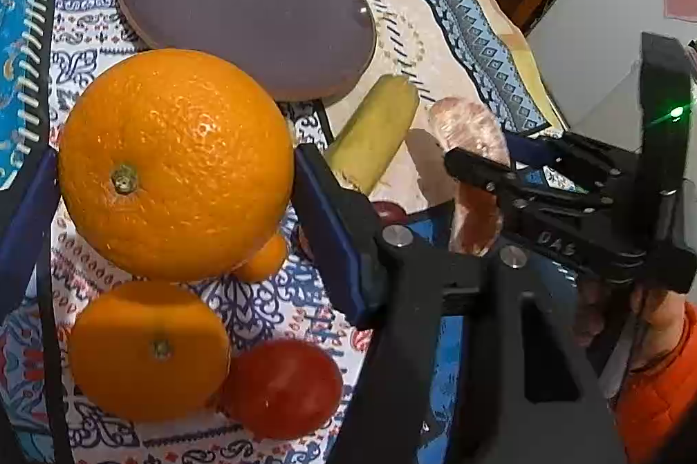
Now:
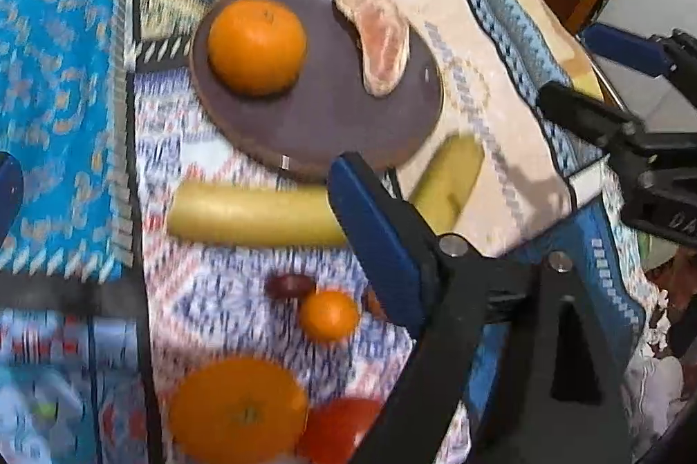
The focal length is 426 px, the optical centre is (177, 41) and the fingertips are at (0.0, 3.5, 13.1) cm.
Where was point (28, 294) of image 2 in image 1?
out of view
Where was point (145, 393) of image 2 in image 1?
[43, 325]
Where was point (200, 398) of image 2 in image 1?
[106, 337]
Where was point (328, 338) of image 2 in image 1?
[252, 278]
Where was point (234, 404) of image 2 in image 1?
[145, 348]
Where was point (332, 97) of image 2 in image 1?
[260, 26]
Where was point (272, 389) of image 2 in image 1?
[189, 334]
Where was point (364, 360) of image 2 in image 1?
[292, 304]
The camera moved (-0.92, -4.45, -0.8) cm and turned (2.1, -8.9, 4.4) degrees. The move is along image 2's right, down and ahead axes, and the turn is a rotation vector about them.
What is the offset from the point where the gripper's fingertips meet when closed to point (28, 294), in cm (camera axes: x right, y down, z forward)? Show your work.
Match in image 1: out of view, so can't triangulate
Depth ≈ 19.0 cm
Right of the camera ≈ -8.0 cm
Down from the camera ≈ 13.7 cm
Offset = (right, down, depth) - fingertips = (-8.0, 13.7, 19.0) - (0.0, 3.5, 13.1) = (-8.0, 10.2, 5.9) cm
If I closed now, would that point be between the fingertips? no
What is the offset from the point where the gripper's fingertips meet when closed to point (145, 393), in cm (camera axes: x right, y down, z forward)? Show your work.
Match in image 1: (43, 325)
Lens distortion: too large to triangulate
Depth ≈ 15.8 cm
Right of the camera ≈ -1.6 cm
Down from the camera ≈ 17.7 cm
Offset = (right, down, depth) - fingertips = (-1.6, 17.7, 15.8) - (0.0, 3.5, 13.1) = (-1.6, 14.2, 2.7) cm
If I closed now, would that point be between the fingertips? no
